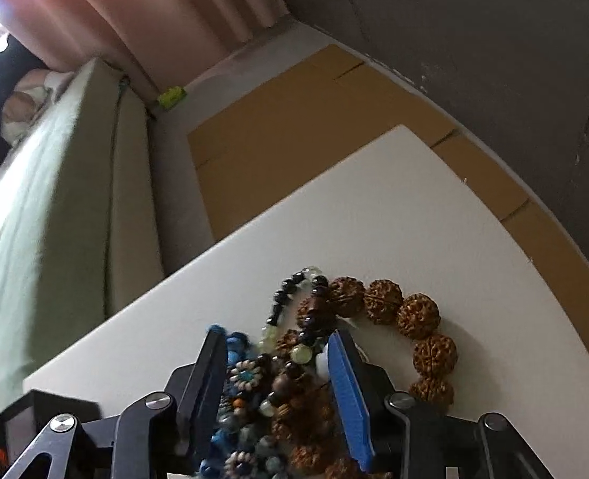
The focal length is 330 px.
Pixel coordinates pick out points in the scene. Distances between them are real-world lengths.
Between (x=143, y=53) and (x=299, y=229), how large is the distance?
1.50 metres

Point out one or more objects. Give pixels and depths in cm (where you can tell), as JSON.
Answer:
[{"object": "white table", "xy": [428, 208], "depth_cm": 16.4}, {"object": "blue flower-bead bracelet", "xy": [242, 469]}, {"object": "big brown seed bracelet", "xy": [417, 311]}]

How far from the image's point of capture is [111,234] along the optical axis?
61.6 centimetres

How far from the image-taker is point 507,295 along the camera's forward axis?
0.13 meters

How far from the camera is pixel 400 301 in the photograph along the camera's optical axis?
138 millimetres

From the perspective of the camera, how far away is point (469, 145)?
674 mm

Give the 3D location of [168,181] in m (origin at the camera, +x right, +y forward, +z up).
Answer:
(-0.447, 1.110, 0.210)

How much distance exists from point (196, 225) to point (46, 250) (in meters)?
0.53

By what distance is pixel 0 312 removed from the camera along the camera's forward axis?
1.215 feet

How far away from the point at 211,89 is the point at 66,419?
149.0cm

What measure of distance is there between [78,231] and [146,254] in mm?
210

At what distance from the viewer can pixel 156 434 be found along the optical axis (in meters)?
0.06

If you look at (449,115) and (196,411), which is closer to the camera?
(196,411)

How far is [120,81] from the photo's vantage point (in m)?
1.20

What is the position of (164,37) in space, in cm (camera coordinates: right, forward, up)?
(-56.2, 119.9, 91.3)

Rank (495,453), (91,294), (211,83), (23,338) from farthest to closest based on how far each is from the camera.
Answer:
(211,83), (91,294), (23,338), (495,453)

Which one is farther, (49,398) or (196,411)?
(49,398)

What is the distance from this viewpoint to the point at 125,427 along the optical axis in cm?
6.0
